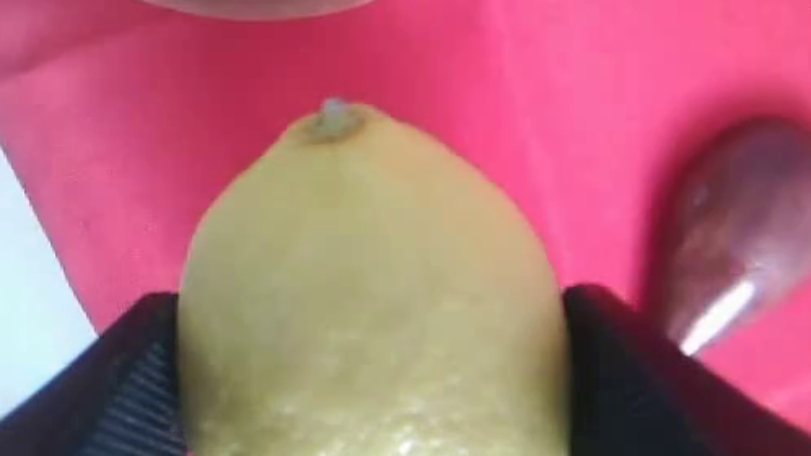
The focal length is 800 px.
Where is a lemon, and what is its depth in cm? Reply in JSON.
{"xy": [373, 336], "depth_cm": 9.4}
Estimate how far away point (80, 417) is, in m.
0.083
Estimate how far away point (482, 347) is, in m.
0.096
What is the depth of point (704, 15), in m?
0.188
